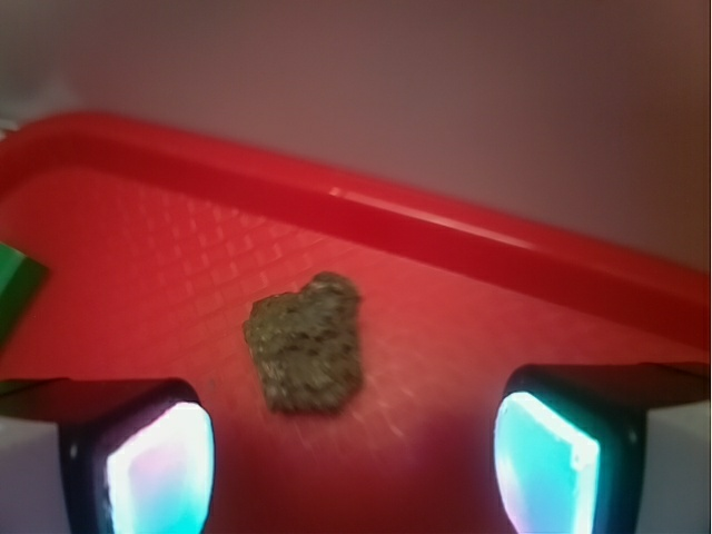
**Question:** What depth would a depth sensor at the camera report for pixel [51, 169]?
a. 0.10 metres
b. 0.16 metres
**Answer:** b

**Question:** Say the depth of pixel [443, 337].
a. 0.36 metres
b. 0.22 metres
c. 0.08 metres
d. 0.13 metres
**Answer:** d

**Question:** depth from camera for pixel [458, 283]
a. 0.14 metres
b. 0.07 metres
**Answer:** a

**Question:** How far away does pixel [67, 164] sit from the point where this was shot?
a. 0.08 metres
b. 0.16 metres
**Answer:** b

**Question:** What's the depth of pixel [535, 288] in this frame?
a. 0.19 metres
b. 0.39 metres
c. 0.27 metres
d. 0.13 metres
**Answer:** d

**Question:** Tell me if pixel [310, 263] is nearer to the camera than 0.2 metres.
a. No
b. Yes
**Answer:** b

